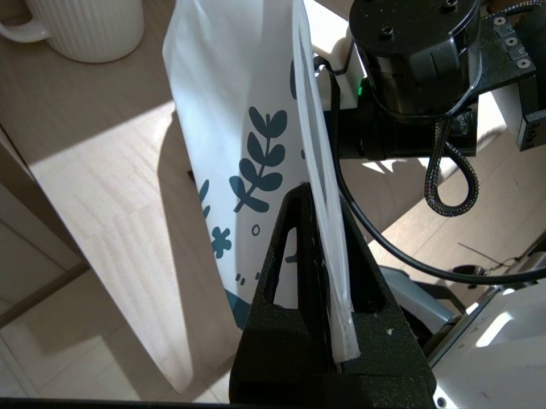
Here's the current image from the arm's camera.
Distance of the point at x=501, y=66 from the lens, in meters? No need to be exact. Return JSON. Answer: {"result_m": 0.18}
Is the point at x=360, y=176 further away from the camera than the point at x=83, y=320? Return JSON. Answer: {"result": false}
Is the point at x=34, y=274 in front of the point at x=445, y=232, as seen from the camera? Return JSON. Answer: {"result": true}
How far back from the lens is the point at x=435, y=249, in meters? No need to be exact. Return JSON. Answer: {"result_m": 1.20}
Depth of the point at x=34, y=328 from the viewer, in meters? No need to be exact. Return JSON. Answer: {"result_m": 0.96}
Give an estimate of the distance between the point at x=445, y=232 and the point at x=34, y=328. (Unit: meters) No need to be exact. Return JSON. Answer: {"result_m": 1.24}
